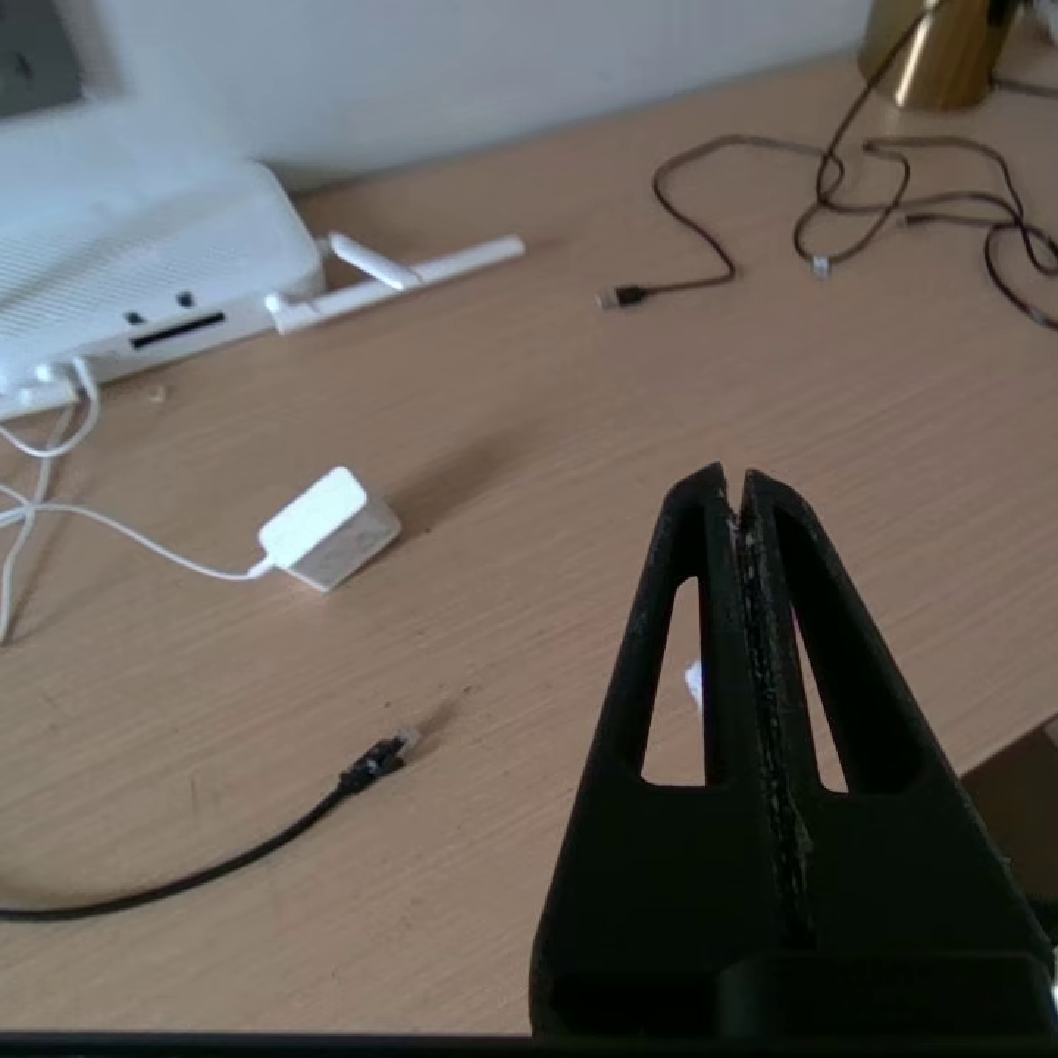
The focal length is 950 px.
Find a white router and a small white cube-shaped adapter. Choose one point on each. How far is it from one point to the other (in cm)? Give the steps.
White router: pixel (150, 276), depth ~ 55.6 cm
Small white cube-shaped adapter: pixel (332, 531), depth ~ 46.5 cm
Offset in the image plane ~ 20.5 cm
Depth offset = 55.6 - 46.5 = 9.1 cm
Straight-line distance = sqrt(offset in the image plane**2 + depth offset**2) = sqrt(20.5**2 + 9.1**2) = 22.4 cm
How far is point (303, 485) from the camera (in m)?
0.525
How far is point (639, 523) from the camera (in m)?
0.532
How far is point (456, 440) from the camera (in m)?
0.551
